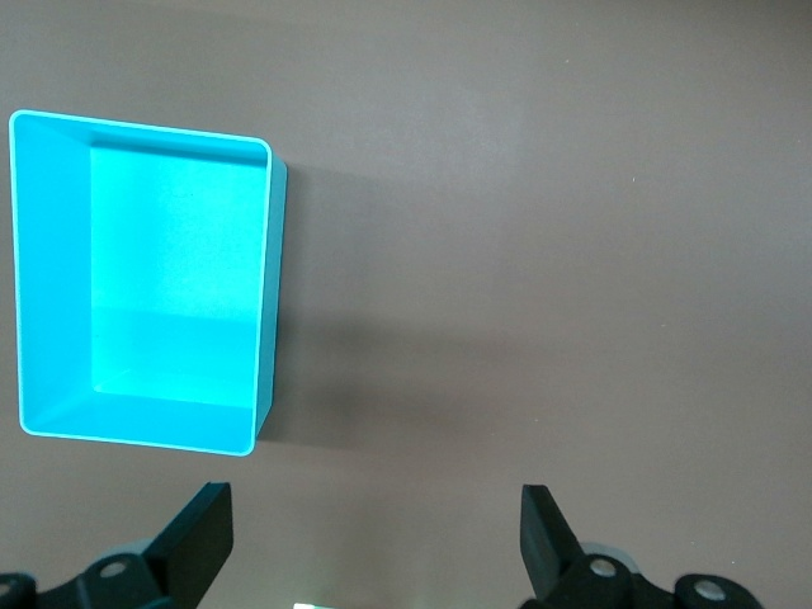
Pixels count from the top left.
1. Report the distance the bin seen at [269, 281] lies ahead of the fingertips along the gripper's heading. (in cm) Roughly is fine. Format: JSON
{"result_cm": 35}
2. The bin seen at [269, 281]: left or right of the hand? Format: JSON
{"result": "left"}
